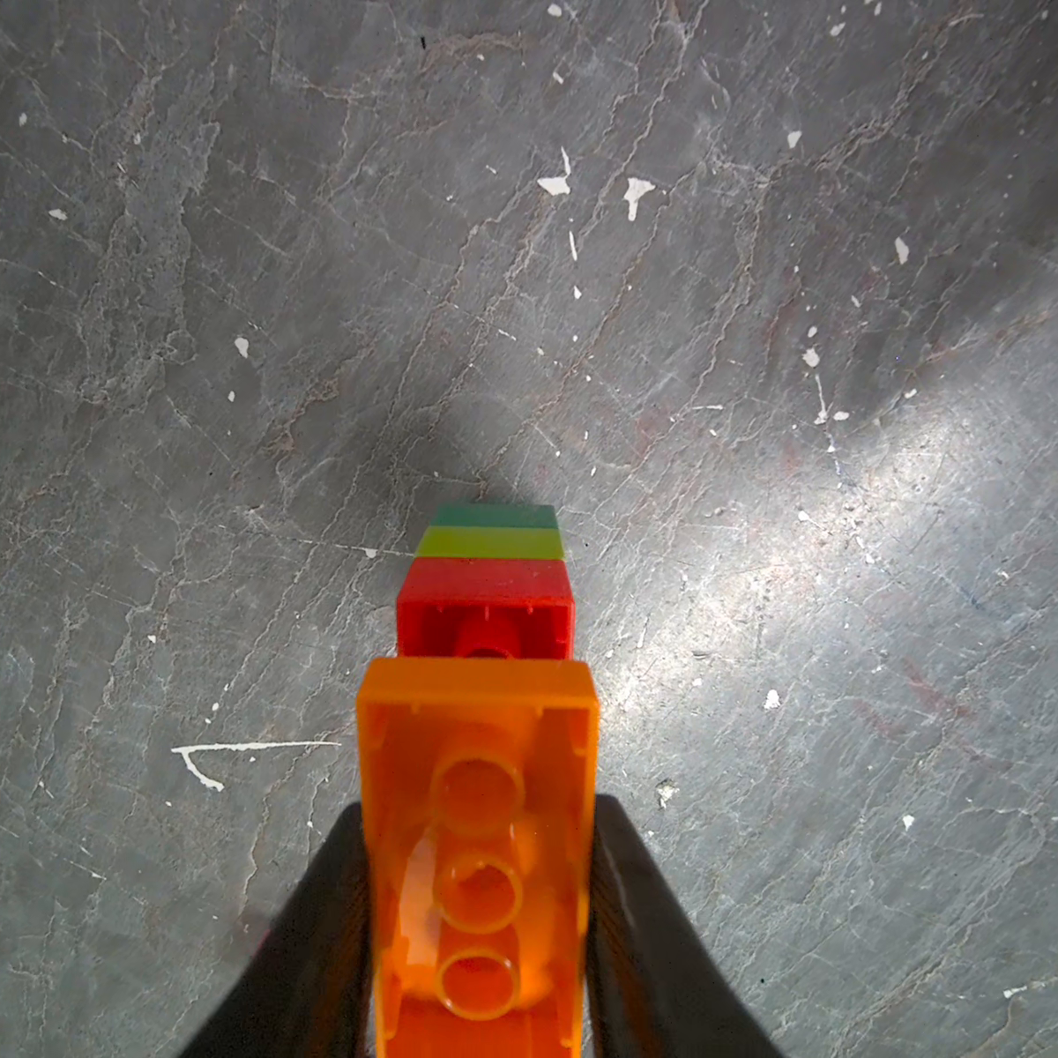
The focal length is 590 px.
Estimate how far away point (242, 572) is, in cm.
21.6
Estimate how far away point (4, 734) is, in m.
0.24
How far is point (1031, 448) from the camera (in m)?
0.18
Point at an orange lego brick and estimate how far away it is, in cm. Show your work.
Location: (477, 733)
Opposite edges: (369, 857), (589, 857)
Size in pixels = 589 − 369 = 220 px
True size ≈ 3.0 cm
Distance from the camera = focal length × true size / size in pixels = 590 × 3.0 / 220 = 8.0 cm
